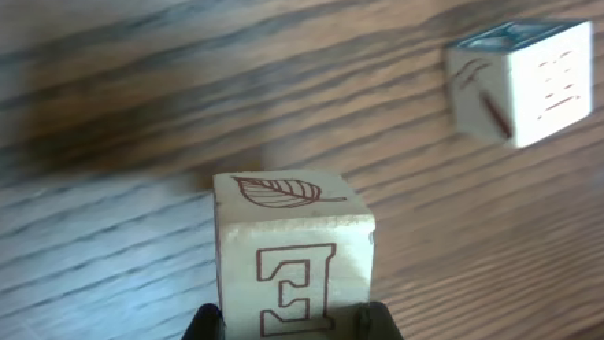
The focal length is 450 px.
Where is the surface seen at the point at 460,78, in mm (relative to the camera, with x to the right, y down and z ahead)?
(52, -30, 149)

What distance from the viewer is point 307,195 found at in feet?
0.305

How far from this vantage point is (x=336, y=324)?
9.0 centimetres

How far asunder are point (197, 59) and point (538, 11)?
0.407ft

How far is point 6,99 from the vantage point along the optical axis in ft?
0.346

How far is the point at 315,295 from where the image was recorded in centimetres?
8.6

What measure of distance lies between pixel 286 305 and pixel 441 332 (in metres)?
0.134

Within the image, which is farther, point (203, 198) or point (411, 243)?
point (411, 243)

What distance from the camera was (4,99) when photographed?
10.5cm

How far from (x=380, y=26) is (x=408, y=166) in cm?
5.0

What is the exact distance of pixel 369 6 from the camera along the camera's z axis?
13.6cm

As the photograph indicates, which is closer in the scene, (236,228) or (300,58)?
(236,228)

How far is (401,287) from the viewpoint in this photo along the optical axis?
0.582 feet

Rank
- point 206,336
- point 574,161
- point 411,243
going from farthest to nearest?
point 574,161
point 411,243
point 206,336

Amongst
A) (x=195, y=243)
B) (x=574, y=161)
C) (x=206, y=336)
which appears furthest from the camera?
(x=574, y=161)

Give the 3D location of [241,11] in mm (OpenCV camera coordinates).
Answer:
(-17, -43, 122)

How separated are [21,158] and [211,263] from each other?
0.204ft

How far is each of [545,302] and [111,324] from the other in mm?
197

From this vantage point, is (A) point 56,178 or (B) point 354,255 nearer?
(B) point 354,255

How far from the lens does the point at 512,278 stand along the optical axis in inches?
8.01

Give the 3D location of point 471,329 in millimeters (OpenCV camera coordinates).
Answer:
(76, 72, 203)

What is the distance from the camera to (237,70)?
0.126 metres

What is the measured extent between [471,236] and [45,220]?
15.5 centimetres
